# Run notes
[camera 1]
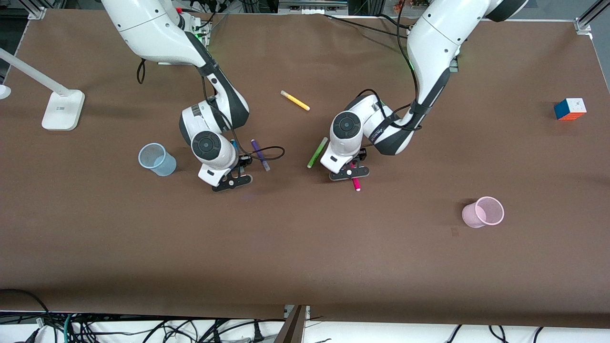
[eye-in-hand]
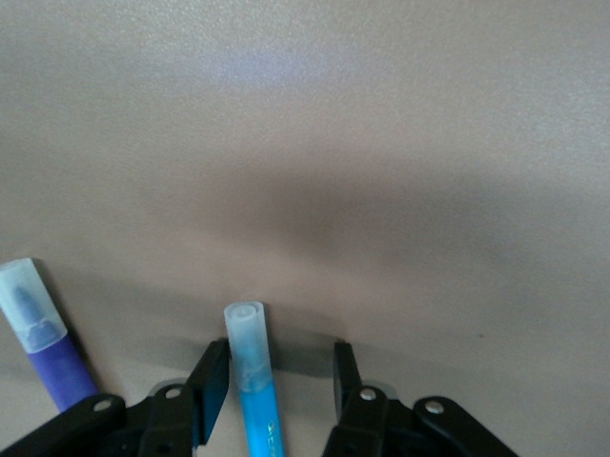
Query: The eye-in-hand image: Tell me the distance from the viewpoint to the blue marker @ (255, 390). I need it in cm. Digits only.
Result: 15.2
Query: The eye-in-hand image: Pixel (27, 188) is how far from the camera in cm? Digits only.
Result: 13.7
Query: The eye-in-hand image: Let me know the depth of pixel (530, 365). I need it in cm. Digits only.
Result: 15.8
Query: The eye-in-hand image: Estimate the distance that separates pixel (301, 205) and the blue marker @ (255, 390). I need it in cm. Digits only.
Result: 7.9
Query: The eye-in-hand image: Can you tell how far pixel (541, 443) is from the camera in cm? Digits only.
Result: 17.1
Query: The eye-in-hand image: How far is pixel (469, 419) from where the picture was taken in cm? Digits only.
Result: 10.2
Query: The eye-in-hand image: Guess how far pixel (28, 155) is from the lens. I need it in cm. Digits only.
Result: 13.4
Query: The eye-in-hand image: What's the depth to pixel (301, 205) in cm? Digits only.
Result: 13.8
